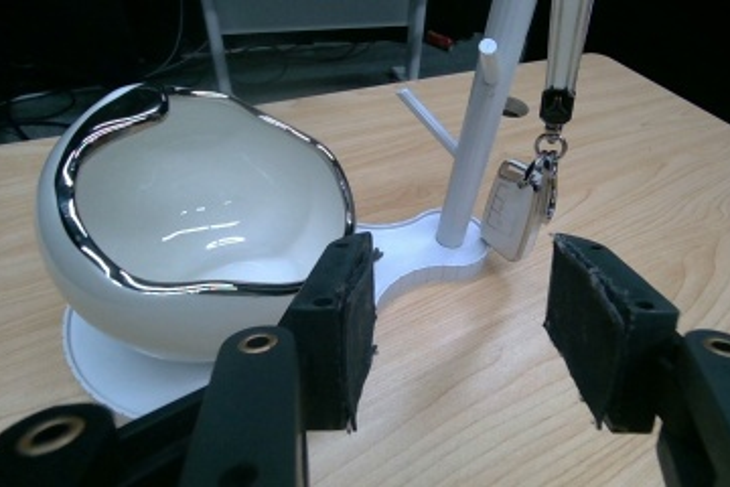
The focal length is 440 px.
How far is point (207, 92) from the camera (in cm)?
22.1
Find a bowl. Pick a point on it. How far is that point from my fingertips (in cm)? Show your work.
Where the fingertips would meet: pixel (457, 273), depth ≈ 11.4 cm
Bowl: pixel (197, 205), depth ≈ 24.8 cm
Forward = object depth − fingertip depth = 24.8 − 11.4 = 13.4 cm
Right of the fingertips ≈ -13.5 cm
Down from the fingertips ≈ -2.9 cm
Straight-line distance = √(forward² + right² + down²) = √(13.4² + (-13.5)² + (-2.9)²) = 19.2 cm
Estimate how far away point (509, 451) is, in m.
0.227
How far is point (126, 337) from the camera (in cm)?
17.9
